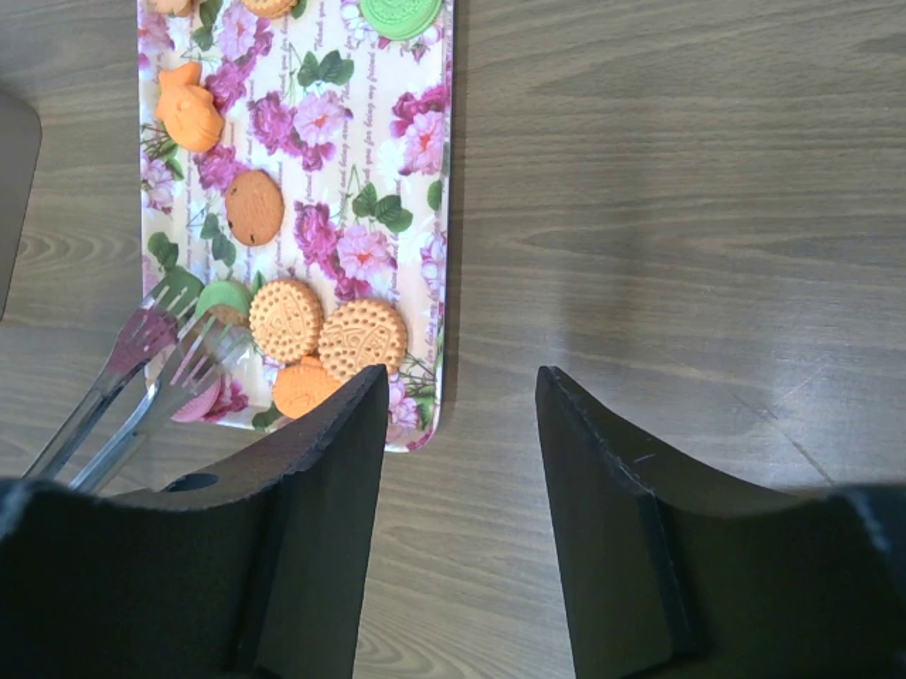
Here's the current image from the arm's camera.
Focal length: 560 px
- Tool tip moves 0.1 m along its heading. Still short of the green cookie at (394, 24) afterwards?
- Yes.
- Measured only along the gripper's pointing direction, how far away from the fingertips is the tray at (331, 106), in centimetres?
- Roughly 21 cm.
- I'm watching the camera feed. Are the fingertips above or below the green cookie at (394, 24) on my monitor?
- Below.
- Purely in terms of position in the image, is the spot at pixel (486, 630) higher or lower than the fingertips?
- Lower.
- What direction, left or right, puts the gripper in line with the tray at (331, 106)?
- Left.
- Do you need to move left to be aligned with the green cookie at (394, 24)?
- Yes.
